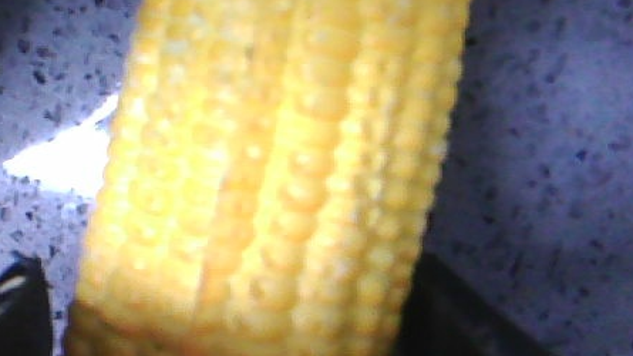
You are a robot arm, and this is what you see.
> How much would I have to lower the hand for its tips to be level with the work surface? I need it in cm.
2.0 cm
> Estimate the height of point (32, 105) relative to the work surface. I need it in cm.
0.0 cm
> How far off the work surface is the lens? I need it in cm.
13.4 cm
